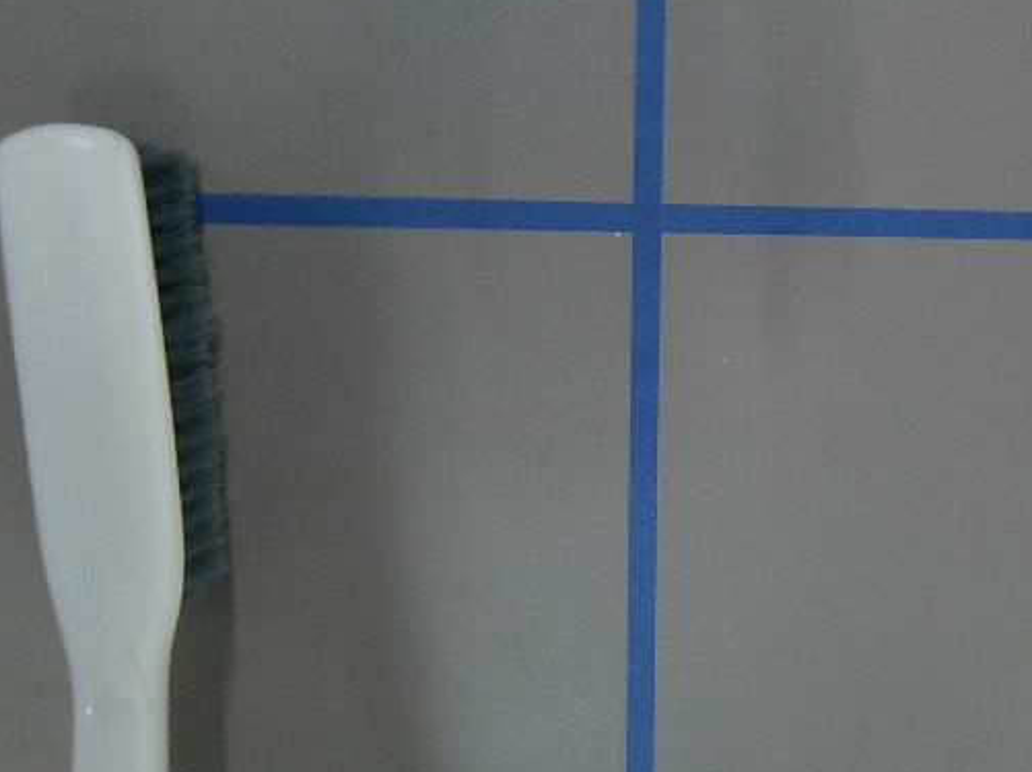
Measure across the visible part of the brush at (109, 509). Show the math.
Actual span ≈ 5.5 cm
Endpoints: (36, 517), (220, 498)
Span in pixels = √((220 − 36)² + (517 − 498)²) = 185 px
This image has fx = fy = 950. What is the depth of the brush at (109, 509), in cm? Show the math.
Depth = focal length × actual span ÷ span in pixels = 950 × 5.5 ÷ 185 = 28.2 cm
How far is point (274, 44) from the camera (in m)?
0.309
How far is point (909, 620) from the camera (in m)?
0.349
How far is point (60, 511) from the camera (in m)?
0.268
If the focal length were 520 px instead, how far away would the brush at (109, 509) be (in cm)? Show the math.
Depth = focal length × actual span ÷ span in pixels = 520 × 5.5 ÷ 185 = 15.5 cm
